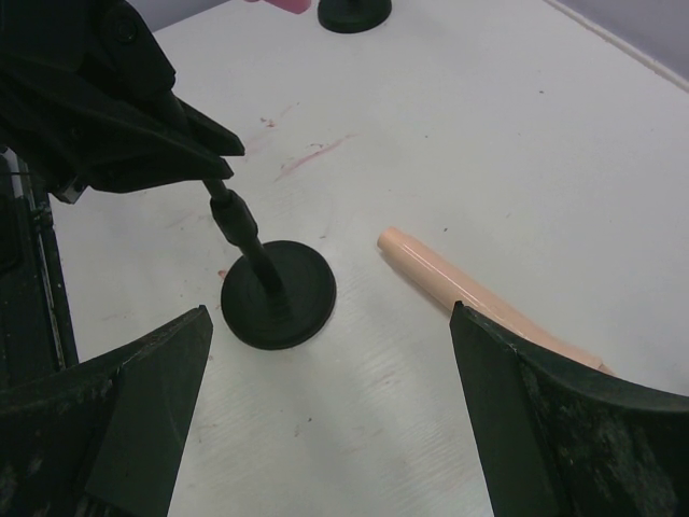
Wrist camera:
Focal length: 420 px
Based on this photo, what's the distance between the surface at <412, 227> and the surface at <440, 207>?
I'd say 38mm.

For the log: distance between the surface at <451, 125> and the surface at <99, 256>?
Approximately 423mm.

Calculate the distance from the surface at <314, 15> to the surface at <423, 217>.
I'd say 403mm.

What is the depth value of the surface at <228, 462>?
I'd say 341mm.

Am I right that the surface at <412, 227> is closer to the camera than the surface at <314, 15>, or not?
Yep

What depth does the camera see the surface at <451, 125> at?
About 490mm.

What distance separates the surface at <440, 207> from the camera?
Maybe 436mm.

